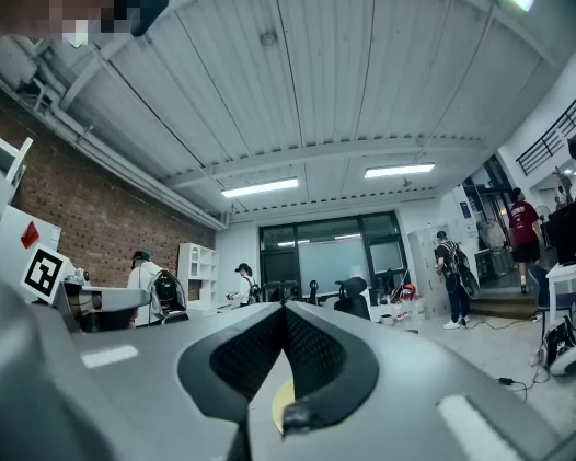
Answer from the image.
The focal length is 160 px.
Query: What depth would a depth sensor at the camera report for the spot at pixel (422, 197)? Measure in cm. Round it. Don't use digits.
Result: Three hundred thirty centimetres
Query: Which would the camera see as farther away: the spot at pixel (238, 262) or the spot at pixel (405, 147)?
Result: The spot at pixel (238, 262)
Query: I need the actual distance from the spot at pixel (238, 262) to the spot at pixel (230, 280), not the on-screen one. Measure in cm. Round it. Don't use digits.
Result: Forty-seven centimetres
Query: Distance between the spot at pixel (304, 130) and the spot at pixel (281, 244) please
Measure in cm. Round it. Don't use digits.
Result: Two hundred seventy-six centimetres
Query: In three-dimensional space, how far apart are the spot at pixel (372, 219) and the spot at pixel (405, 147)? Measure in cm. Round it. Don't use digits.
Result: Two hundred twenty-three centimetres
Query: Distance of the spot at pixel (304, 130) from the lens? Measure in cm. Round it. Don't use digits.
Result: One hundred seventy-eight centimetres
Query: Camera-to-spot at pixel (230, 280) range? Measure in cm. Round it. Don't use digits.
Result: Three hundred sixty-four centimetres
